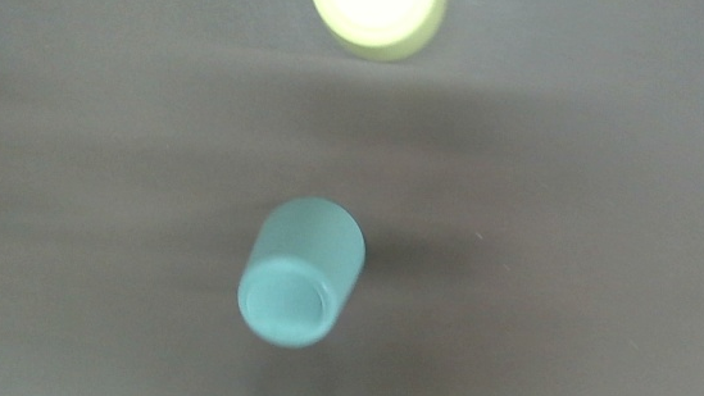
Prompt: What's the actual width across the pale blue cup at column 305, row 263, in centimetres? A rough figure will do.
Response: 6

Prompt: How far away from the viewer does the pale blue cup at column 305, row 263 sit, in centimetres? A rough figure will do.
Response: 27

